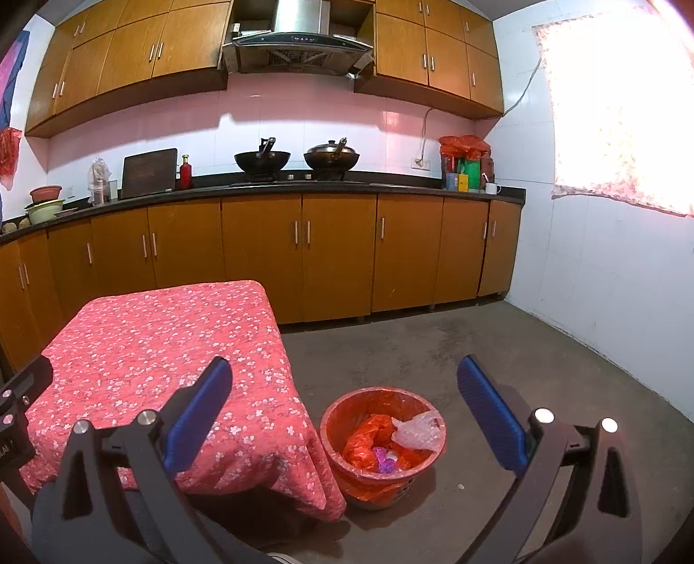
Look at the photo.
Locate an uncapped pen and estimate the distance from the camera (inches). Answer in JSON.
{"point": null, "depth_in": null}

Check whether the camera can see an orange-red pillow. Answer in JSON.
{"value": false}

